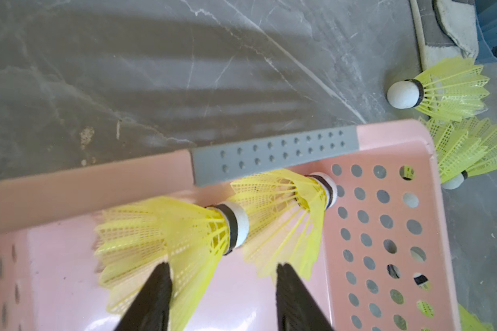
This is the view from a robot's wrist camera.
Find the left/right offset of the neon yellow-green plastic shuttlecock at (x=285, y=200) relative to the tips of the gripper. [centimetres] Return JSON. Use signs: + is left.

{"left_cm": -4.6}

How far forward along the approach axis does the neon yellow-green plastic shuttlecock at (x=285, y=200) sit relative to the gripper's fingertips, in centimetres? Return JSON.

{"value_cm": 8.2}

